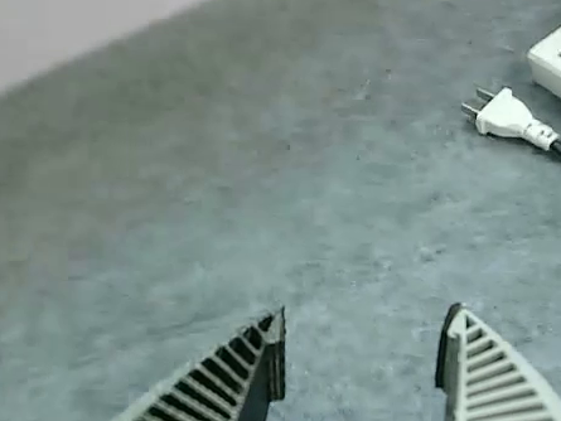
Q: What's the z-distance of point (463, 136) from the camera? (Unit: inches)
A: ~11.1 in.
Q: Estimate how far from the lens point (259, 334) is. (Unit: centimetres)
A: ~11.7 cm.
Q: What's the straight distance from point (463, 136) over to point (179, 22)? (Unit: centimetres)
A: ~24.9 cm.
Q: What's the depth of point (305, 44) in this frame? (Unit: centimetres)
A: ~36.4 cm.
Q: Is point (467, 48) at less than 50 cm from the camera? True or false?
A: True.
